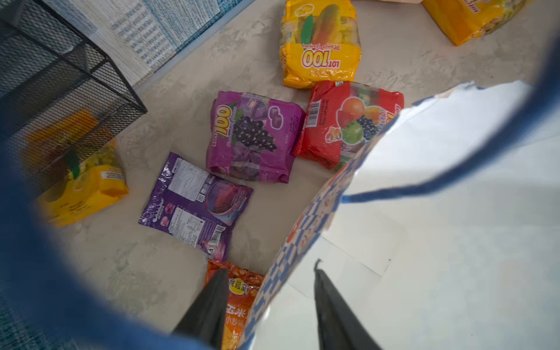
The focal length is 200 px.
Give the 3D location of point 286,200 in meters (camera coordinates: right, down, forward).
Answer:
(0.033, 0.056, 0.369)

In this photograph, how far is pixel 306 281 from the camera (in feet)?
0.884

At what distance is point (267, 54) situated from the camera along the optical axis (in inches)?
16.25

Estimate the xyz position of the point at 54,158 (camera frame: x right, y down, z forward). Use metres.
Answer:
(-0.379, -0.018, 0.344)

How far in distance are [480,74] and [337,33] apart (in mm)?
299

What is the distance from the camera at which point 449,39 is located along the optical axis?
39.4cm

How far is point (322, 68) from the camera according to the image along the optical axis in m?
0.348

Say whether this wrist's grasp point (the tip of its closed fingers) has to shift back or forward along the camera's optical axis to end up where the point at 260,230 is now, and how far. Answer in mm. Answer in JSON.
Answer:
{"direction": "forward", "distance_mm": 270}

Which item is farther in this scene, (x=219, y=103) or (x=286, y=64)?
(x=286, y=64)

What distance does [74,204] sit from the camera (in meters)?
0.333

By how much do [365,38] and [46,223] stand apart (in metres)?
0.673

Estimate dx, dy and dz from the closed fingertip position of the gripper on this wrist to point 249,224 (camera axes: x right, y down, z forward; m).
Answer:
(-0.037, 0.046, 0.273)

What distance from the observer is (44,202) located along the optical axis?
33.2cm

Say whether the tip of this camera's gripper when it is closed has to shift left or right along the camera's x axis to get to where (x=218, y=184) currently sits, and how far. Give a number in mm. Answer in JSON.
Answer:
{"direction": "left", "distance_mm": 91}

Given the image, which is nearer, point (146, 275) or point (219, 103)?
point (219, 103)

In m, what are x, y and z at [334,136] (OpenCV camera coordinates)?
(0.109, -0.050, 0.324)

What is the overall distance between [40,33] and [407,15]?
0.628m

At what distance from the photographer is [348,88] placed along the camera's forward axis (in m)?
0.331

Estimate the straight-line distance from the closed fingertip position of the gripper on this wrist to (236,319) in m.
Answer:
0.287

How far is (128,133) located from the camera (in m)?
0.409

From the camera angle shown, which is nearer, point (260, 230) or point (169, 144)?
point (260, 230)

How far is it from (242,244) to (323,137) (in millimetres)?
231

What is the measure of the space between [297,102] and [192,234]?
30.5 centimetres

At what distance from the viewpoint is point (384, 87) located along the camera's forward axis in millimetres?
388

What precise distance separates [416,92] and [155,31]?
52.7 centimetres
